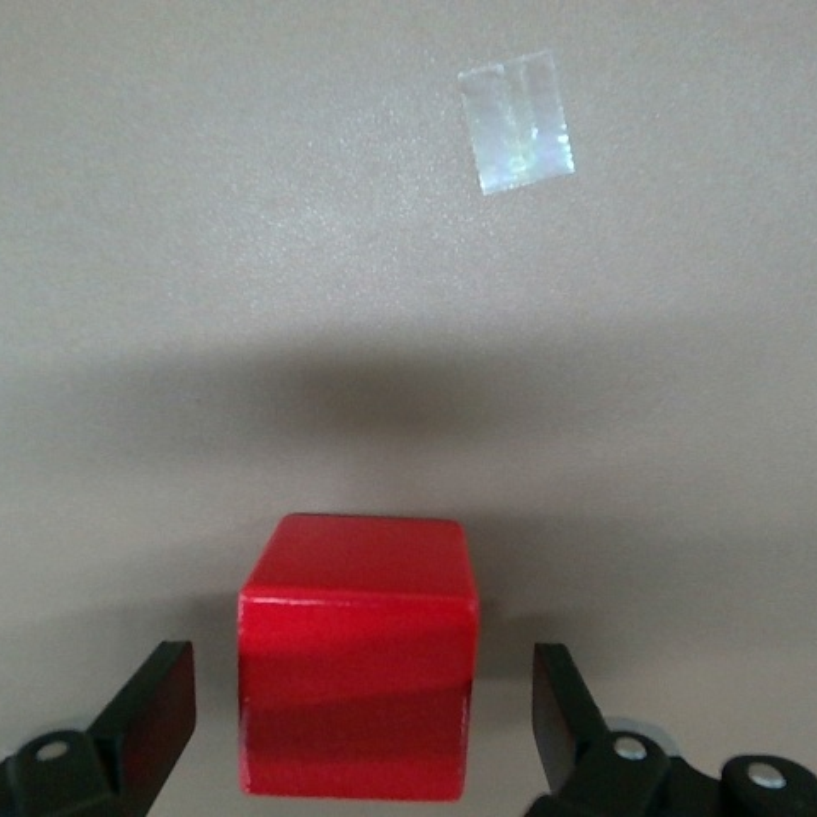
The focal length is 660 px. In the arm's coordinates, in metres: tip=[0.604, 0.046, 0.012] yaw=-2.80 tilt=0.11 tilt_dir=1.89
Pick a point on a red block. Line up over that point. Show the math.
Red block: pixel (353, 683)
Where the gripper would land: (363, 665)
Gap right in the image ≈ 0.000 m
Gap up in the image ≈ 0.013 m, after correcting for the viewing angle (in raw pixels, the point is below the landing spot)
Image right, in the arm's axes = (cos(yaw), sin(yaw)) = (cos(-2.80), sin(-2.80)) = (-0.942, -0.335)
Image up, in the arm's axes = (-sin(yaw), cos(yaw)) = (0.335, -0.942)
Move = gap right · image right + gap up · image up = 0.000 · (-0.942, -0.335) + 0.013 · (0.335, -0.942) = (0.004, -0.012) m
Target = tip + move = (0.604, 0.046) + (0.004, -0.012) = (0.608, 0.034) m
Distance to move = √(0.004² + (-0.012)²) = 0.013 m
Lined up already (within 0.02 m)? 0.013 < 0.02, so yes
